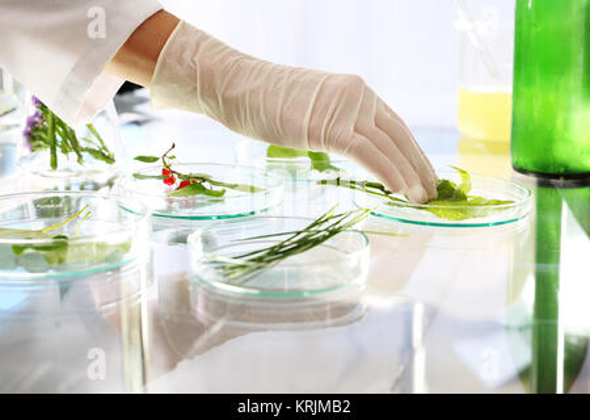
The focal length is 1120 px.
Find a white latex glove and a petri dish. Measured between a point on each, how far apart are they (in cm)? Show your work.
White latex glove: pixel (290, 106), depth ≈ 65.9 cm
Petri dish: pixel (458, 210), depth ≈ 63.6 cm
Offset across the image ≈ 11.4 cm
Depth offset = 65.9 - 63.6 = 2.3 cm
Straight-line distance = √(offset across the image² + depth offset²) = √(11.4² + 2.3²) = 11.6 cm
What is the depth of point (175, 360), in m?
0.492
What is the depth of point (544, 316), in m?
0.527
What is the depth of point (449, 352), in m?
0.498
